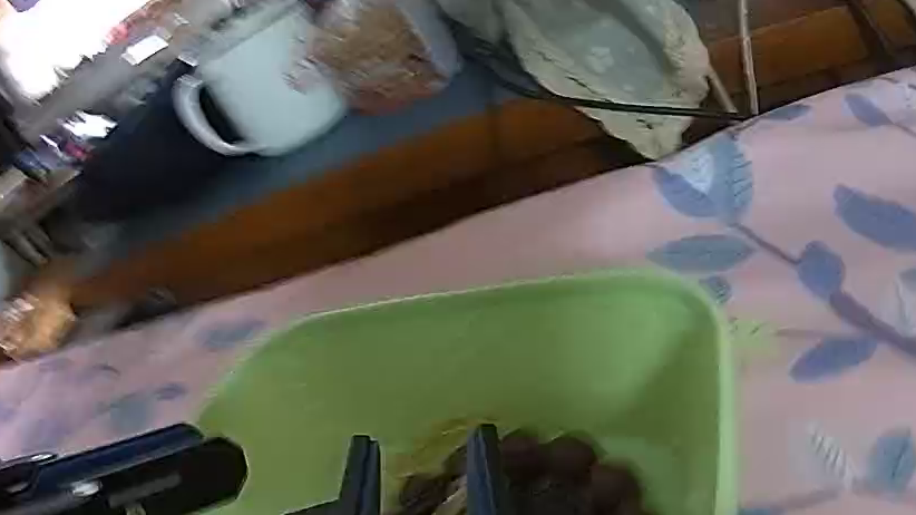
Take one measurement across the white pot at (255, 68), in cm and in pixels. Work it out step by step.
Physical size ≈ 9.2 cm
Edges: (178, 116), (312, 62)
Size in pixels = √((312 - 178)² + (116 - 62)²) = 144 px
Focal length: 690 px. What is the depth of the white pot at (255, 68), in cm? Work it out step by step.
Depth = focal length · physical size / size in pixels = 690 · 9.2 / 144 = 44.1 cm
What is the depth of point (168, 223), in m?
0.471
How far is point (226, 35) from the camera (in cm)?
43.0
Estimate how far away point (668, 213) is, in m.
0.279
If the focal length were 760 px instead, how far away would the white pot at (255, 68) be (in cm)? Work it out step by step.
Depth = focal length · physical size / size in pixels = 760 · 9.2 / 144 = 48.6 cm
